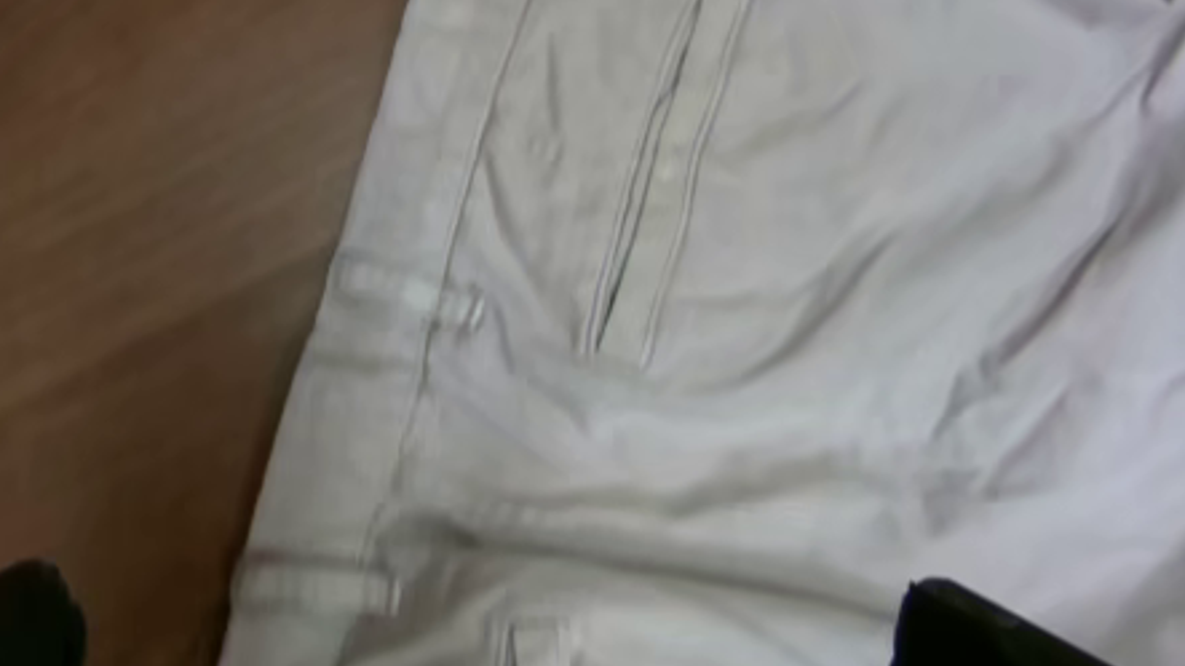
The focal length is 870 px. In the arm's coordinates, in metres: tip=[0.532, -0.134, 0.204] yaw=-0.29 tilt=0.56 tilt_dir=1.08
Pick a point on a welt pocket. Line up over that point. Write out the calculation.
Welt pocket: pixel (654, 209)
Where the gripper would land: (411, 451)
Gap right in the picture ≈ 0.087 m
Gap up in the picture ≈ 0.087 m
Picture right, in the arm's axes = (cos(yaw), sin(yaw)) = (cos(-0.29), sin(-0.29)) = (0.958, -0.286)
Picture up, in the arm's axes = (-sin(yaw), cos(yaw)) = (0.286, 0.958)
Move = gap right × picture right + gap up × picture up = 0.087 × (0.958, -0.286) + 0.087 × (0.286, 0.958) = (0.108, 0.058) m
Target = tip + move = (0.532, -0.134) + (0.108, 0.058) = (0.640, -0.076) m
Length of the move = √(0.108² + 0.058²) = 0.123 m
Lined up before moving (within 0.02 m)? 0.123 ≥ 0.02, so no
